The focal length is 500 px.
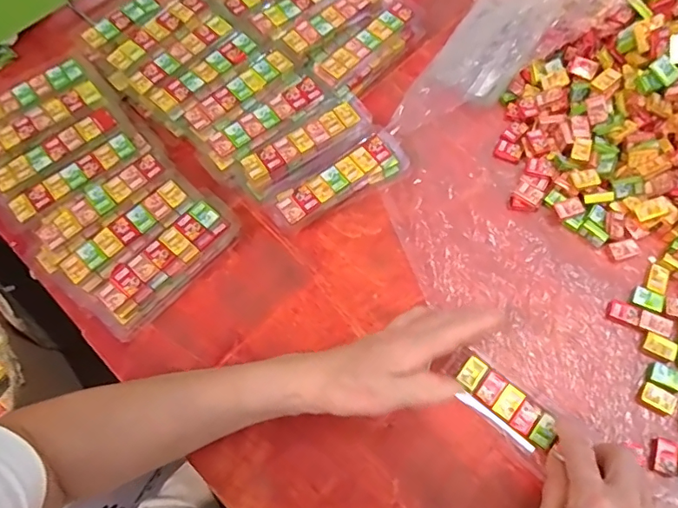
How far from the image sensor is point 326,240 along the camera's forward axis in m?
0.48

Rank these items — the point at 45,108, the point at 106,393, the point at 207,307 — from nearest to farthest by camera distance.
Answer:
the point at 106,393, the point at 207,307, the point at 45,108

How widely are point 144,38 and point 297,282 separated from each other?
32.0 cm

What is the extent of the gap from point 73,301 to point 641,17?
0.59m

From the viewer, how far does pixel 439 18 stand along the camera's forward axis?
1.895 feet

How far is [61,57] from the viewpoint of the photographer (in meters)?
0.56

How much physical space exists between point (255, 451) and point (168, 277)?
16.7 cm

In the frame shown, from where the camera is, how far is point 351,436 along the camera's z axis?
40.6 centimetres

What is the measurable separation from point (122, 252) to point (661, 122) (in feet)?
1.69

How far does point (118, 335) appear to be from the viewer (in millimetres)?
445

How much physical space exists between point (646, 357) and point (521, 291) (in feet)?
0.38

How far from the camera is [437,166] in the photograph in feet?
1.62

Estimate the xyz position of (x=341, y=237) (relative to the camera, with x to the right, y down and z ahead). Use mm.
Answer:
(3, -15, 483)

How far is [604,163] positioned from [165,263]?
41.2 cm

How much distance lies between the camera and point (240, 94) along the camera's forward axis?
52.1 cm

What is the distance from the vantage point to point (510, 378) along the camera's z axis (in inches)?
16.19

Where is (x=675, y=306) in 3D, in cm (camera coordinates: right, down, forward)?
(29.3, 4.6, 41.5)

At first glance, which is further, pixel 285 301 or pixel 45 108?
pixel 45 108

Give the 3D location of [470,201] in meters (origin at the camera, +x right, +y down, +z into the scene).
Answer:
(0.127, -0.050, 0.479)

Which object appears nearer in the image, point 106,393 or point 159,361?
point 106,393

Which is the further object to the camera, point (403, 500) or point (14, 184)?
point (14, 184)

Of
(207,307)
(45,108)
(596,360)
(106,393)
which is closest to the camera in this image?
(106,393)

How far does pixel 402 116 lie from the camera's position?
0.50 meters
